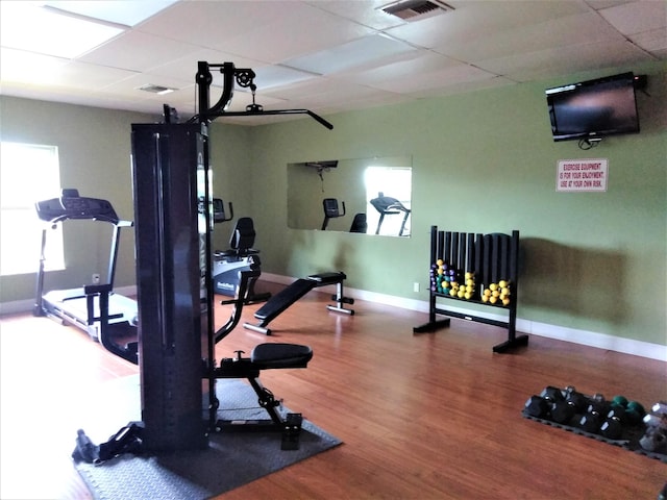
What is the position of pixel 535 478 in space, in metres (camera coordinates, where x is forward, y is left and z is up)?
(2.29, -0.95, -1.07)

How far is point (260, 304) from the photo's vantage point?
596cm

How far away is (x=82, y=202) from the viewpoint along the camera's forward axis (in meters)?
4.82

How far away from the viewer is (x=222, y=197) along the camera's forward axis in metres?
7.36

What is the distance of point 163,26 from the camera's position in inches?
122

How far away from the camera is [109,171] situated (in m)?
6.17

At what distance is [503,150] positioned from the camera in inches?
189

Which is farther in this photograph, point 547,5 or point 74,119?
point 74,119

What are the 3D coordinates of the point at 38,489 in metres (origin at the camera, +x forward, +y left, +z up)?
(2.19, 1.33, -1.07)

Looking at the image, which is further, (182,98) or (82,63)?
(182,98)

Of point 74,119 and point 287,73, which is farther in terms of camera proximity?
point 74,119

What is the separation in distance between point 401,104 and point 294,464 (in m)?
4.35

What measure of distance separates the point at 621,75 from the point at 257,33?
9.02 feet

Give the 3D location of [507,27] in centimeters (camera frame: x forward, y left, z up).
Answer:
(306, -109, 139)

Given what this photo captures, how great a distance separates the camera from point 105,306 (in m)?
2.91

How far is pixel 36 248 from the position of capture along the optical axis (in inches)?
228

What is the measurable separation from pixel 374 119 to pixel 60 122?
146 inches

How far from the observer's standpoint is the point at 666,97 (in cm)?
379

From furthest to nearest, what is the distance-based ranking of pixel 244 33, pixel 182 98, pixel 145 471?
pixel 182 98
pixel 244 33
pixel 145 471

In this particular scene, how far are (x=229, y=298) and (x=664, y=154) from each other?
482 centimetres

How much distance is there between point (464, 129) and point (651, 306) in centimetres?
240

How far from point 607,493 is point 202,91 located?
276 centimetres

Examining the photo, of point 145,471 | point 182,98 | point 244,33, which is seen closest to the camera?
point 145,471
